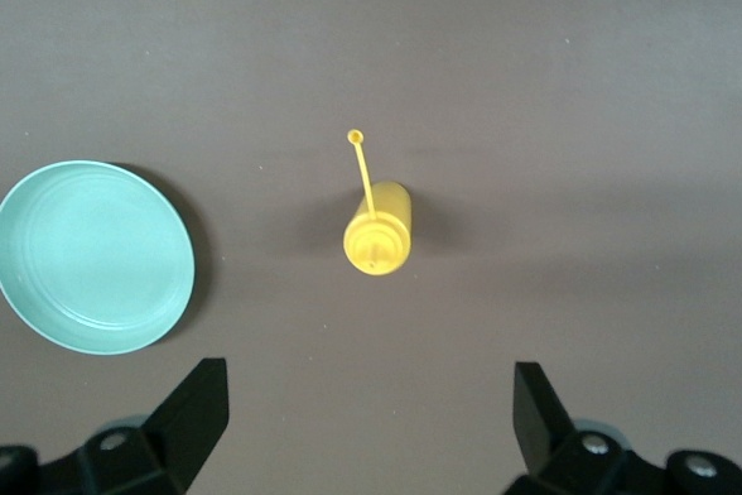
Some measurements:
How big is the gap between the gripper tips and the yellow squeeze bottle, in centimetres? roughly 17.5 cm
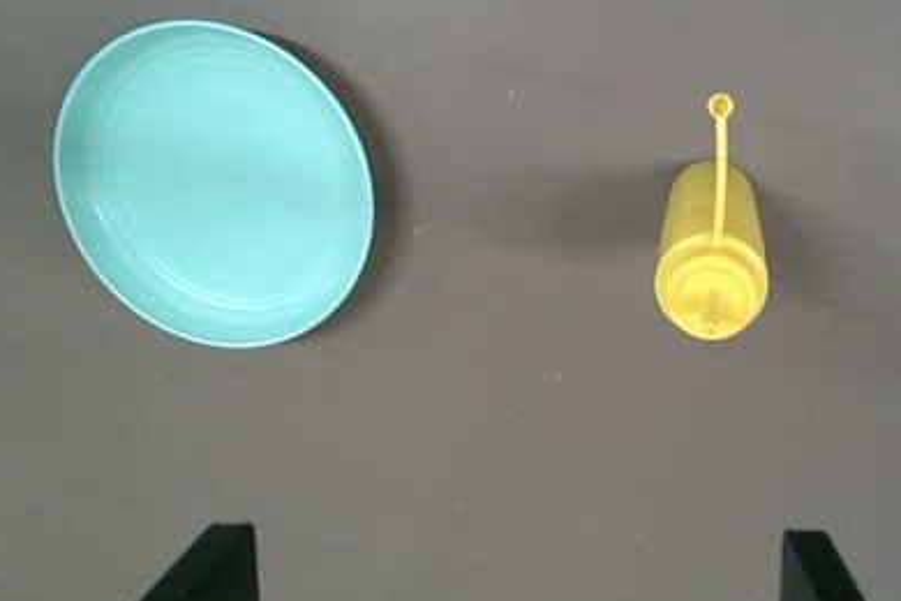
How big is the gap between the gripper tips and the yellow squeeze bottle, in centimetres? roughly 21.5 cm
